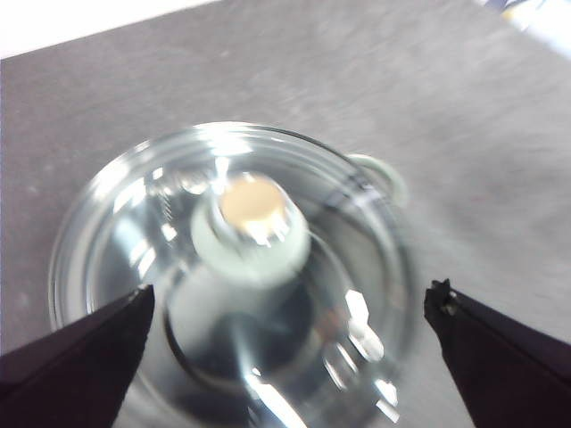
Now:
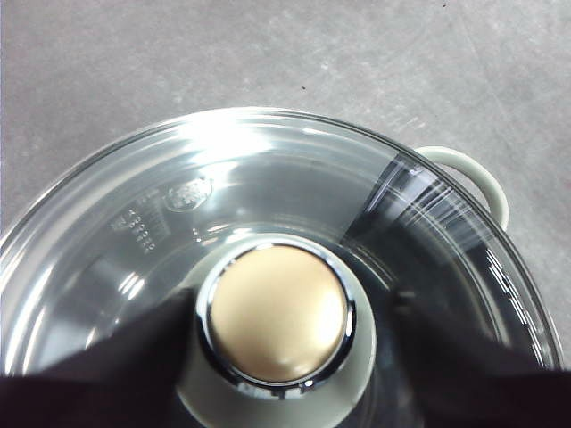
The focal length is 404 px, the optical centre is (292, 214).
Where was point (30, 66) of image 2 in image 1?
[71, 99]
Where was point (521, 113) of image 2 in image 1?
[440, 148]
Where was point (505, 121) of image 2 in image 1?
[428, 154]
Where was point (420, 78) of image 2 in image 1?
[366, 121]
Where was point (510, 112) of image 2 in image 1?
[432, 148]
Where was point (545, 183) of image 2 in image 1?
[455, 197]
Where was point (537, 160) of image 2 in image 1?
[450, 181]
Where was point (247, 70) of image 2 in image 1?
[236, 110]
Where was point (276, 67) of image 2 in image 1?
[258, 109]
